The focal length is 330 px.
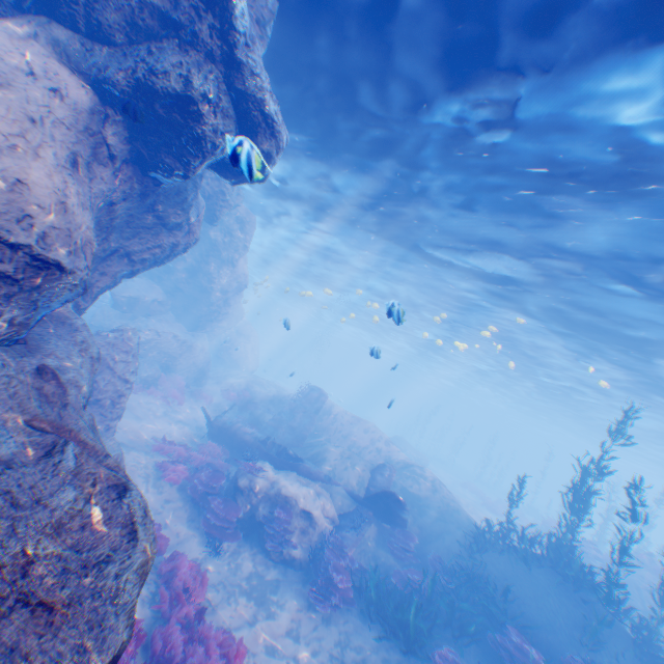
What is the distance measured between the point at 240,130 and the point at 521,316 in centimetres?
1780

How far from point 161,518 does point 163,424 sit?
21.6 feet

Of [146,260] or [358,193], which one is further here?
[358,193]

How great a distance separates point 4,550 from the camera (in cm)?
316

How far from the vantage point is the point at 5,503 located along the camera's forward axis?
337cm

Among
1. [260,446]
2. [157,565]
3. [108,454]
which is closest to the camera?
[108,454]

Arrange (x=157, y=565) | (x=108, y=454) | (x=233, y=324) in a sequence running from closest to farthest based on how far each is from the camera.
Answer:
(x=108, y=454), (x=157, y=565), (x=233, y=324)

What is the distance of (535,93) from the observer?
7395 mm

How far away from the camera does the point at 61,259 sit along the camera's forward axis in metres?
5.35

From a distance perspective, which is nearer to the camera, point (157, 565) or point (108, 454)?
point (108, 454)

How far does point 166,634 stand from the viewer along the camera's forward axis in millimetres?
6453

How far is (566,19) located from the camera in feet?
19.6

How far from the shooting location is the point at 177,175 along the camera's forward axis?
773 cm

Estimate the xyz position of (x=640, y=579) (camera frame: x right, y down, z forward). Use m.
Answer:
(16.23, 13.01, 17.45)

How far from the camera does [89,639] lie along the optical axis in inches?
122

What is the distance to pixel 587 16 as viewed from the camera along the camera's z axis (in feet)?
19.1

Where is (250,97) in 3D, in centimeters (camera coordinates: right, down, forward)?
(-173, -499, 705)

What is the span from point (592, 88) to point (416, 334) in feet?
97.3

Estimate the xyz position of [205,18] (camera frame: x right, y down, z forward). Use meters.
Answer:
(-2.32, -5.78, 6.12)

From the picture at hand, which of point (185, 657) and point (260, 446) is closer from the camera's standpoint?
point (185, 657)

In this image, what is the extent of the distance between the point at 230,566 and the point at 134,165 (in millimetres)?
11682

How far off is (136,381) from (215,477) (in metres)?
9.17

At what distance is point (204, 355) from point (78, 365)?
18.7 meters
